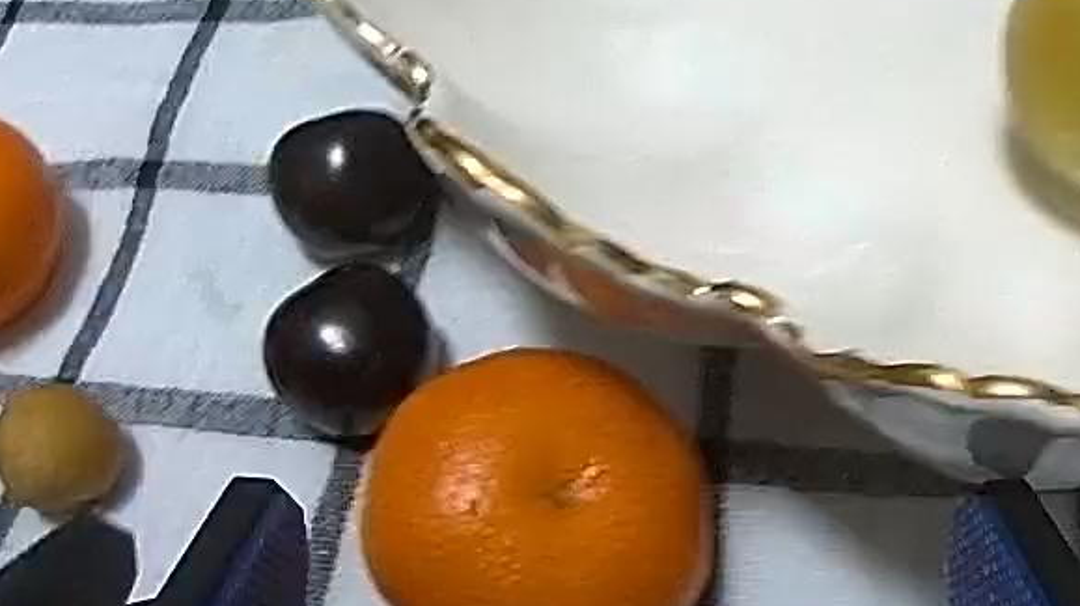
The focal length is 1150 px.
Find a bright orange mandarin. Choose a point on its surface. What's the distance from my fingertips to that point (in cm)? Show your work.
Where the fingertips would meet: at (634, 496), depth ≈ 12.9 cm
Bright orange mandarin: at (534, 511), depth ≈ 13.6 cm
Ahead = object depth − fingertip depth = 13.6 − 12.9 = 0.7 cm
Right of the fingertips ≈ -1.2 cm
Down from the fingertips ≈ 0.4 cm
Total distance = √(ahead² + right² + down²) = √(0.7² + (-1.2)² + 0.4²) = 1.4 cm
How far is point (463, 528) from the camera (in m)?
0.136
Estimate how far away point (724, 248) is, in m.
0.181
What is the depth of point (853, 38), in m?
0.223
